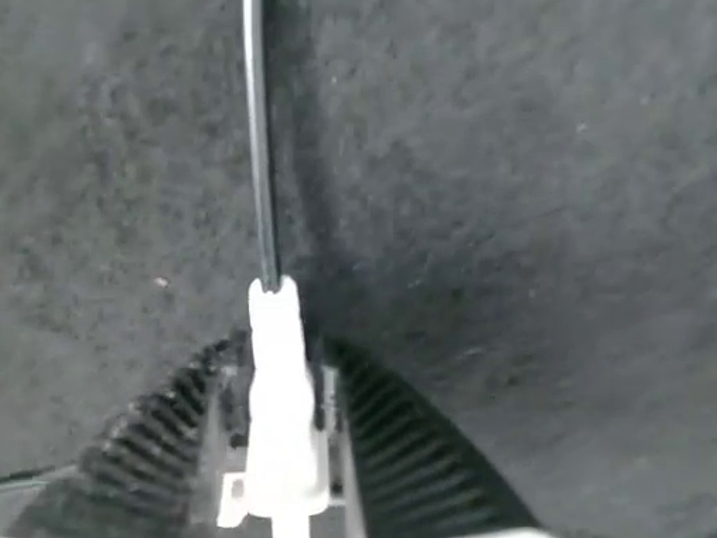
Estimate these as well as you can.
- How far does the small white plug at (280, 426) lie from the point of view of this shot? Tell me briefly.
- I'd say 0.112 m.
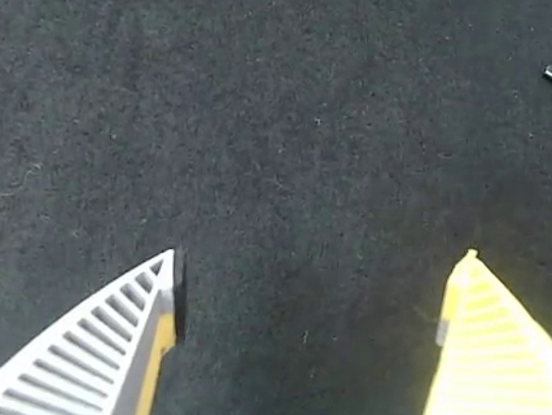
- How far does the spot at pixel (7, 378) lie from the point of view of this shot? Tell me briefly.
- I'd say 0.088 m.
